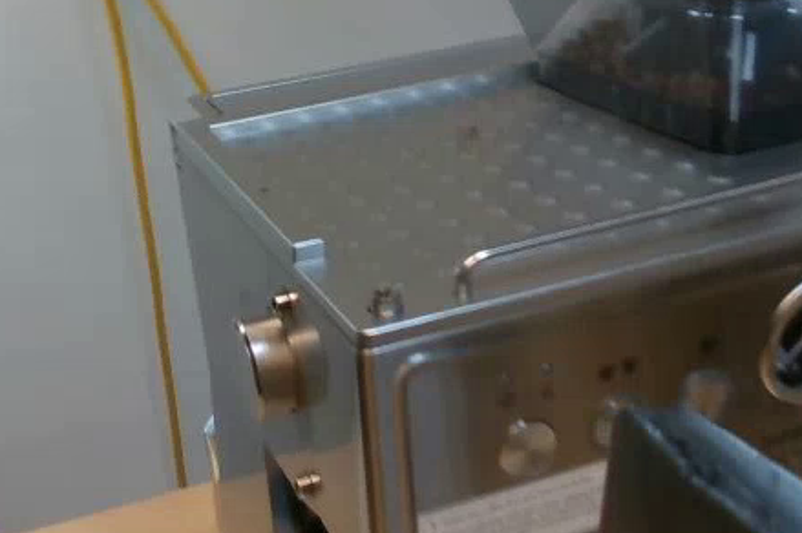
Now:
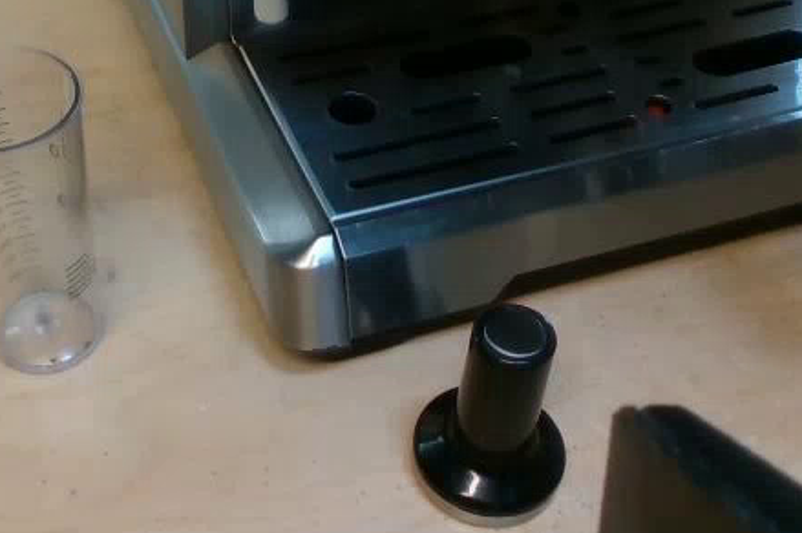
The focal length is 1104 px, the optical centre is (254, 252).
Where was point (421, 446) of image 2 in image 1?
out of view
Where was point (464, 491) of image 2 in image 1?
out of view
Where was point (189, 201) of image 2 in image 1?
out of view
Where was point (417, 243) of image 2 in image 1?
out of view
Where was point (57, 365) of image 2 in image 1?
out of view
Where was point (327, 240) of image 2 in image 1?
out of view
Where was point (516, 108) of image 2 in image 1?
out of view
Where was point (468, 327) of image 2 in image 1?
out of view
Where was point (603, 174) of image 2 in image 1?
out of view
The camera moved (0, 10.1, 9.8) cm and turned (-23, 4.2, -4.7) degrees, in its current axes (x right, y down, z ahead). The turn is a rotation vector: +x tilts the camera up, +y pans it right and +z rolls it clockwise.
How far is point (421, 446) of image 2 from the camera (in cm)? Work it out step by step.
Same point in image 1: out of view, so can't triangulate
Depth by eye ≈ 37.7 cm
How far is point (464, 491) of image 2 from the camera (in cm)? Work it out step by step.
Same point in image 1: out of view, so can't triangulate
Depth by eye ≈ 36.1 cm
